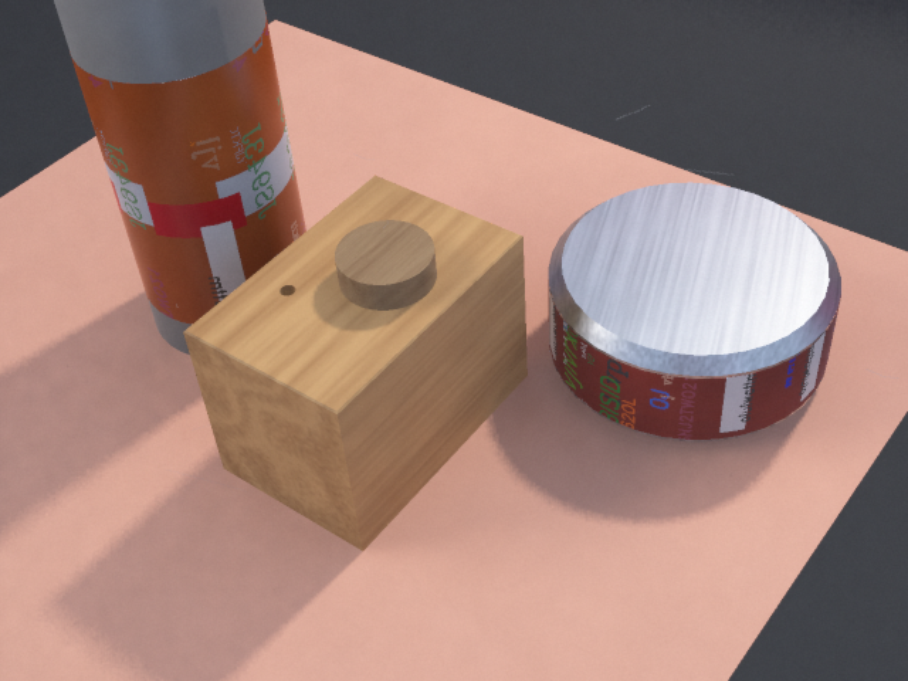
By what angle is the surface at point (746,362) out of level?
45°.

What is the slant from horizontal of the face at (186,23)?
89°.

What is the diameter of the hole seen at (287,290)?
0.4 centimeters.

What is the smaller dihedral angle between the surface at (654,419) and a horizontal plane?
90°.

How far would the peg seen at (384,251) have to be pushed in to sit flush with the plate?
0.9 centimeters.

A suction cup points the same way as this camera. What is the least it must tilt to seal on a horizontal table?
46°.

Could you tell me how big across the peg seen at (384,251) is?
2.7 centimeters.

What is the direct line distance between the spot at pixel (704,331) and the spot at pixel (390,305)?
8.8 centimeters.

